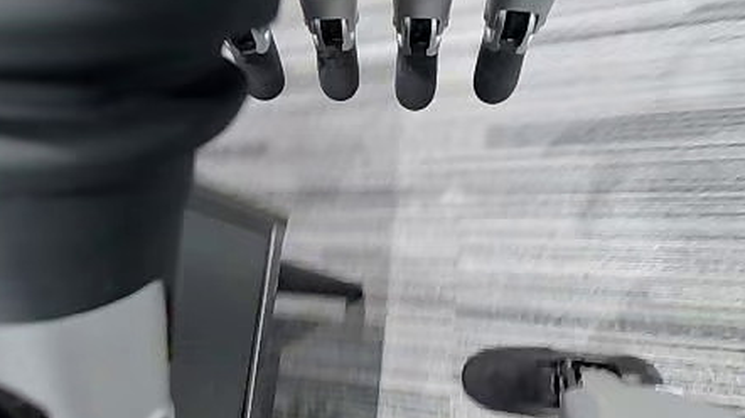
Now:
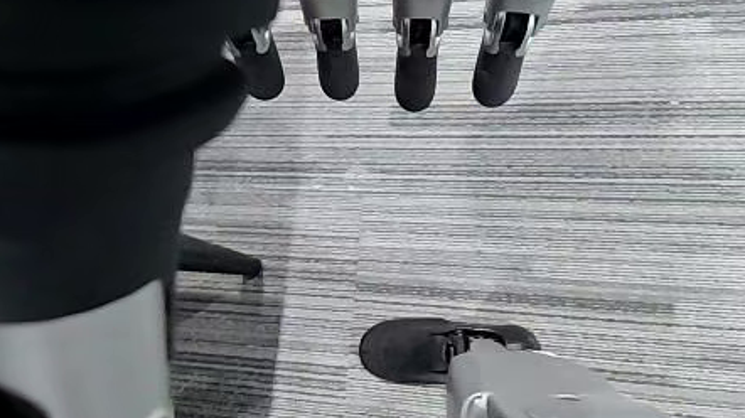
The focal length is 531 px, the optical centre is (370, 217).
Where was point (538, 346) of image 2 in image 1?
[660, 379]
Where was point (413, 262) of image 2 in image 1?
[516, 287]
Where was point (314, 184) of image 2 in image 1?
[411, 207]
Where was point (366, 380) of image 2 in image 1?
[471, 410]
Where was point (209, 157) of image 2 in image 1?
[312, 183]
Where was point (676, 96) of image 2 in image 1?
out of view
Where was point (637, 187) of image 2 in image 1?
out of view
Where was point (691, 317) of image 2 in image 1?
out of view
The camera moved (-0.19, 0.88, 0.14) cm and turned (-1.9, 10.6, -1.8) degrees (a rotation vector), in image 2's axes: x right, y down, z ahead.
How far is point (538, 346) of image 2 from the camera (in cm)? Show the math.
Same point in image 1: (660, 379)
Lens distortion: small
Without the rotation = (660, 379) rotated by (1.9, -10.6, 1.8) degrees = (537, 355)
Shift in y = 355 - 346 = 9 px, too small to triangulate
Depth ≈ 54.0 cm
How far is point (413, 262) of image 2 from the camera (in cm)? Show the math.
Same point in image 1: (516, 287)
Lens distortion: small
Without the rotation = (516, 287) rotated by (1.9, -10.6, 1.8) degrees = (412, 270)
Shift in y = 270 - 262 = 8 px, too small to triangulate
Depth ≈ 58.8 cm
